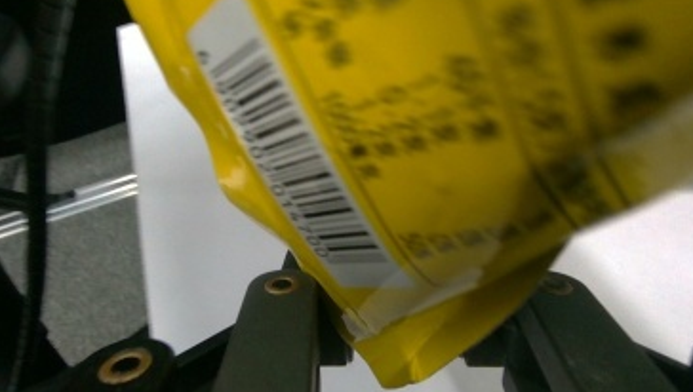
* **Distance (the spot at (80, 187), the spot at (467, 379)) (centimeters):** 124.7
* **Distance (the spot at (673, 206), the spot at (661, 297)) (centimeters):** 5.0
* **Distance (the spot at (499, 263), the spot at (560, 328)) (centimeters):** 2.0
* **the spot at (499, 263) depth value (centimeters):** 5.1
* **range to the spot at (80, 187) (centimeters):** 112.9
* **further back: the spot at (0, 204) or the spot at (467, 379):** spot at (0, 204)
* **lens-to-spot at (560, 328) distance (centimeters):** 6.1
